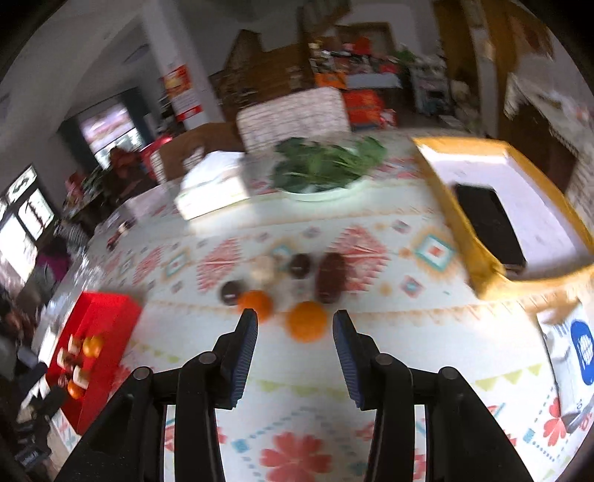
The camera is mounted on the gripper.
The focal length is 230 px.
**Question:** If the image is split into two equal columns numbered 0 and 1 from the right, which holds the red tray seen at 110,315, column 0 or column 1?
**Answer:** column 1

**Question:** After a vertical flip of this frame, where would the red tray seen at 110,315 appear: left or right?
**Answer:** left

